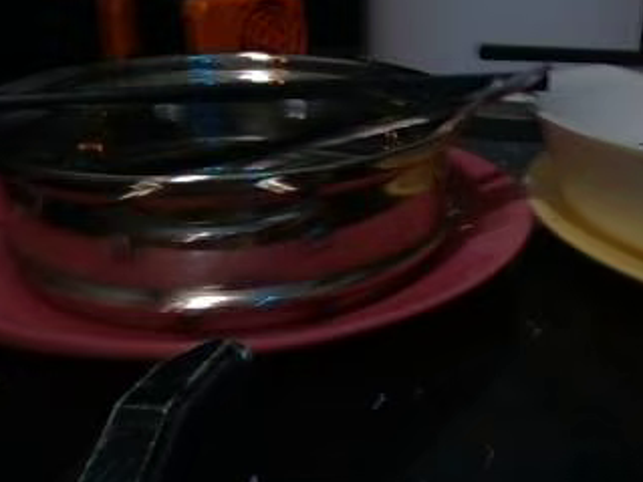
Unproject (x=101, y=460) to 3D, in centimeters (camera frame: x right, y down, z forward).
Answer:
(-2.0, 2.0, 7.7)

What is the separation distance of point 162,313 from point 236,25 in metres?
0.323

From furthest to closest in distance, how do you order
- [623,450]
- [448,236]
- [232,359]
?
[448,236] > [623,450] > [232,359]

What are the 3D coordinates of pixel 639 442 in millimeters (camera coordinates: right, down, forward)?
(78, 49, 192)

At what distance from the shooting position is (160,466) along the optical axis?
0.251 feet

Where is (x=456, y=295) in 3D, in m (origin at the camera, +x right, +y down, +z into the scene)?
(0.038, 0.015, 0.226)

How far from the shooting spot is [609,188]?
253 millimetres

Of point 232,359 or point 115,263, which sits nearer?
point 232,359

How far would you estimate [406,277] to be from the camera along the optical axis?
247 millimetres

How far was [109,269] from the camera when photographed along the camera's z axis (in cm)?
23.1

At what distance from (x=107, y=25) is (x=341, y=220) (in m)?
0.332

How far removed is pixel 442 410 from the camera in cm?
20.7

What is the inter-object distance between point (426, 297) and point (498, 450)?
0.051 m

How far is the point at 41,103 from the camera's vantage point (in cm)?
27.0

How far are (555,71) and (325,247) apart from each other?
16.1 centimetres

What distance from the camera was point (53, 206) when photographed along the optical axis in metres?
0.233

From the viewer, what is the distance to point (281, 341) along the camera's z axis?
0.213 m

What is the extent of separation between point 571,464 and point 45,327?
5.46 inches

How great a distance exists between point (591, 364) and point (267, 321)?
0.299ft

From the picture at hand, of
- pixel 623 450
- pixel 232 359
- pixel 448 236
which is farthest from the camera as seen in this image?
pixel 448 236

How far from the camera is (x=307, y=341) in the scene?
0.215m

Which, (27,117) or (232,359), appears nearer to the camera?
(232,359)

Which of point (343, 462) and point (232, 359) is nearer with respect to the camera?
point (232, 359)
